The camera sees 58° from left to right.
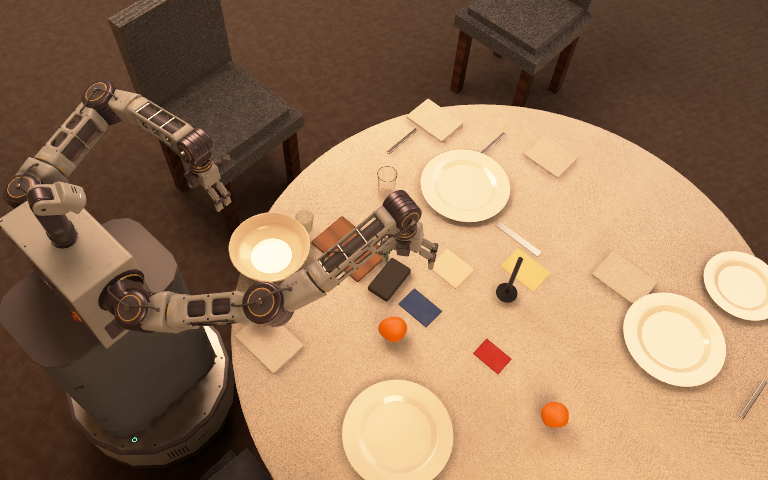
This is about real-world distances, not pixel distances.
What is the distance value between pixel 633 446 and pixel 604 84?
236.7cm

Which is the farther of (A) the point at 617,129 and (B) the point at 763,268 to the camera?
(A) the point at 617,129

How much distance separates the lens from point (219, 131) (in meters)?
2.816

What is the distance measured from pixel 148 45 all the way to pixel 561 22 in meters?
1.856

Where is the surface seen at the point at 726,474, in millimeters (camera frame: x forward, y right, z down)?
(1969, 977, 669)

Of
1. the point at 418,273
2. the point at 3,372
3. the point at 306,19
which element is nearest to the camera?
the point at 418,273

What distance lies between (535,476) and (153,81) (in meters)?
2.038

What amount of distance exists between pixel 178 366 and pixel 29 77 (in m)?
2.182

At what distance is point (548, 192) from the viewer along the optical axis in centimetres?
246.8

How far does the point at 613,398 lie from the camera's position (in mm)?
2074

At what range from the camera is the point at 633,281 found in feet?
7.466

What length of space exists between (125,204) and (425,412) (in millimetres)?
1955

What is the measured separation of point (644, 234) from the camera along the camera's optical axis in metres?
2.389

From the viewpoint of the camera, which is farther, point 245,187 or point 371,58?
point 371,58

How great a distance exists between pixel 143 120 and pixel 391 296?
0.912m

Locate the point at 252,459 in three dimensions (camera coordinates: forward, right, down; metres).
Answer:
(2.059, -0.392, 0.655)

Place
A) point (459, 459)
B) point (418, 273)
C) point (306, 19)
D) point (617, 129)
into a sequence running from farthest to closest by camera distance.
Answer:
point (306, 19) → point (617, 129) → point (418, 273) → point (459, 459)

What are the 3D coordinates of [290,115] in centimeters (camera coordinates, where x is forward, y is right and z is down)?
(292.8, -39.7, -52.8)

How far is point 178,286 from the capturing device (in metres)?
2.086

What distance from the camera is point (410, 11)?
4.054 m

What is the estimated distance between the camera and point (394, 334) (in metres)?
2.070

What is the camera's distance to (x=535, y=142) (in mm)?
2577

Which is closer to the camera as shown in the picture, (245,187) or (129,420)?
(129,420)
